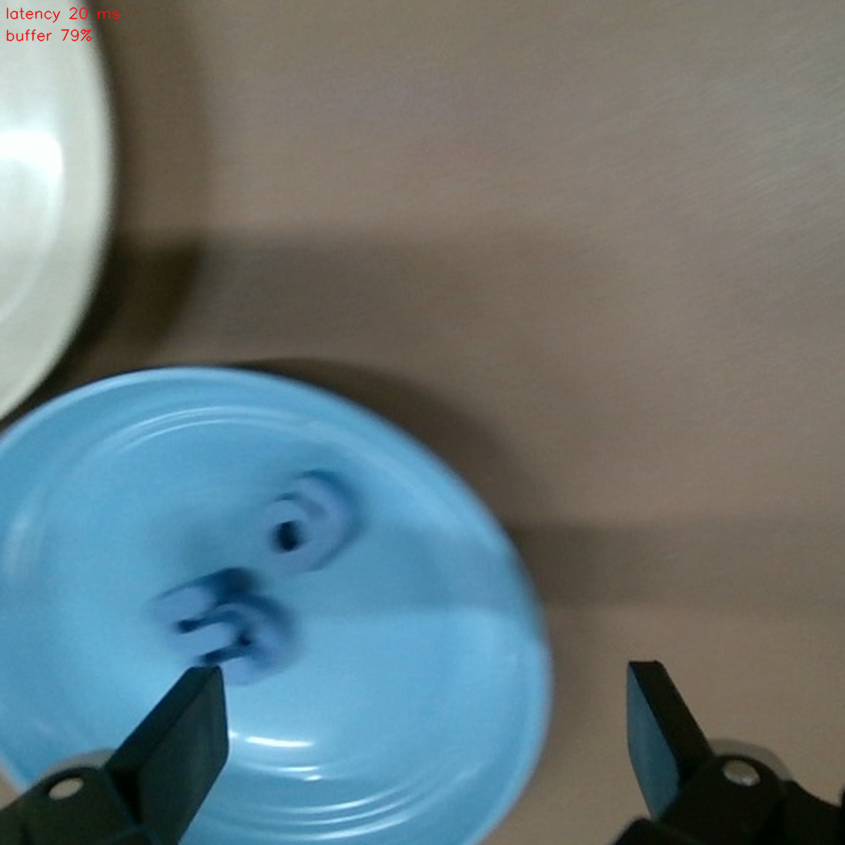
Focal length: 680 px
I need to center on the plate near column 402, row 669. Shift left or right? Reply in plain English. Going by the photo, left.
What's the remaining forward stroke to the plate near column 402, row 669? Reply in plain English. Something like 6.3 cm.
